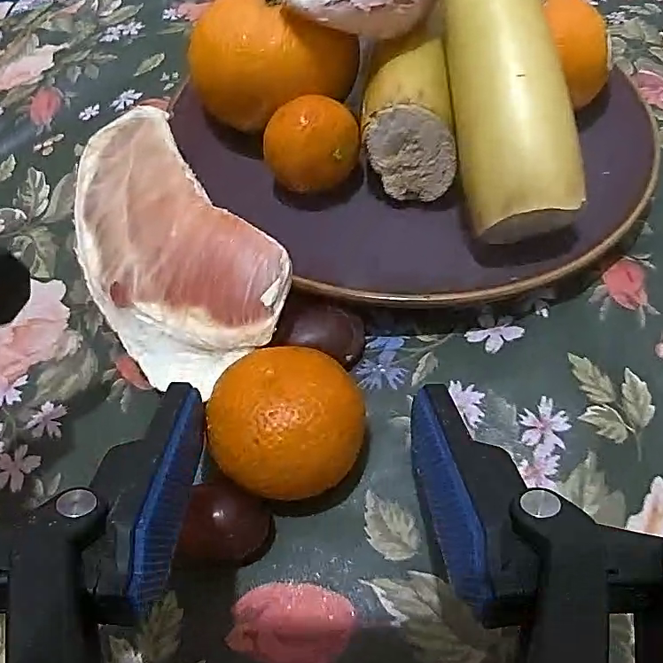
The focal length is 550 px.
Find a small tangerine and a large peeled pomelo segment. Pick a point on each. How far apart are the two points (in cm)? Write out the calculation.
Small tangerine: at (313, 143), depth ≈ 17.4 cm
Large peeled pomelo segment: at (178, 247), depth ≈ 15.2 cm
Gap across the image ≈ 5.2 cm
Depth gap = 17.4 − 15.2 = 2.2 cm
Distance = √(gap across the image² + depth gap²) = √(5.2² + 2.2²) = 5.6 cm
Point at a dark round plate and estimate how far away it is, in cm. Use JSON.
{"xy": [630, 150], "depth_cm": 17.2}
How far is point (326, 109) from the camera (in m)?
0.176
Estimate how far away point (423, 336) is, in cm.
15.1
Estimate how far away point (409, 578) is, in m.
0.110
